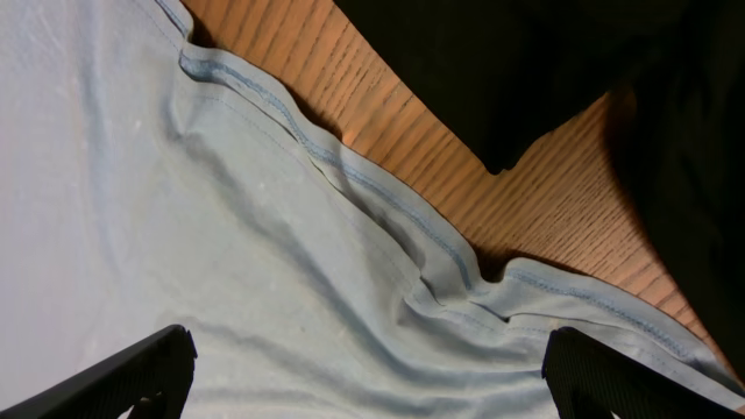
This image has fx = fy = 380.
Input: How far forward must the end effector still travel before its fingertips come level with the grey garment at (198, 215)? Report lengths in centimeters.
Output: Ignoring sideways offset, the grey garment at (198, 215) is ahead of the fingertips along the approach axis by 14 cm.
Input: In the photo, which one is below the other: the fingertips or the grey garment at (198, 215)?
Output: The fingertips appear below the grey garment at (198, 215) in the photo.
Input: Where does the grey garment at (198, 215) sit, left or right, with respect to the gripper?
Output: To line up with the grey garment at (198, 215), the gripper must shift left.
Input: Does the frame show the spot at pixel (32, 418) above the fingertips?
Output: No.
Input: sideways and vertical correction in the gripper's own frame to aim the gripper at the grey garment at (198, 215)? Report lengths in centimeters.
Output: The in-plane displacement from the gripper axis to the grey garment at (198, 215) amounts to 11 cm to the left and 3 cm down.
